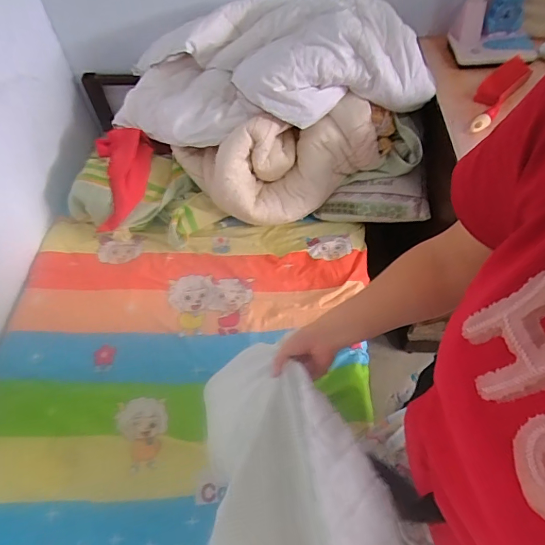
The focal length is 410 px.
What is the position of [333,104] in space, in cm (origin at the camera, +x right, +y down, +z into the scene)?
(16.4, -45.0, 110.1)

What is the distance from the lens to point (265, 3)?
1187 mm

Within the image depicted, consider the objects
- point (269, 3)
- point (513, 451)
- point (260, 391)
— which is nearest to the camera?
point (513, 451)

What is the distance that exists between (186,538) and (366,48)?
1.170 metres

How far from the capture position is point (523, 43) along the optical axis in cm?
120.7

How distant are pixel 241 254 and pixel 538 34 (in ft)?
3.572

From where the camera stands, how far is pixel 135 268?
4.038ft

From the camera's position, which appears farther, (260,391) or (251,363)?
(251,363)

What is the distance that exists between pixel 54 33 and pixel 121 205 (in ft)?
2.013

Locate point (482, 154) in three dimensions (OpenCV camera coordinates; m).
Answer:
(0.170, -0.095, 0.332)

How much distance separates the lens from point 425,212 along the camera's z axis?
3.828 ft

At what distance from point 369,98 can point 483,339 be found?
3.251 ft

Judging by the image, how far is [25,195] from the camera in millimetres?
1277

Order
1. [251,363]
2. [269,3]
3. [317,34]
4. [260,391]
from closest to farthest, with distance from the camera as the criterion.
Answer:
1. [260,391]
2. [251,363]
3. [317,34]
4. [269,3]

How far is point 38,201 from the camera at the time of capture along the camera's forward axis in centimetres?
131.2

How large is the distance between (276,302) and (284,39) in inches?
27.92

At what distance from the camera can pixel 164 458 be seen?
88.0cm

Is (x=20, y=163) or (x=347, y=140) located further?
(x=20, y=163)

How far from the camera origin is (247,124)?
1125 millimetres

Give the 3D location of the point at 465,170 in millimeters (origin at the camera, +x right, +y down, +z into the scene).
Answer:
(165, -88, 351)

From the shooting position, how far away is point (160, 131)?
129.1 centimetres

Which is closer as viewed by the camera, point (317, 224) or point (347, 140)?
point (347, 140)

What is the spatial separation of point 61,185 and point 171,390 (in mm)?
856
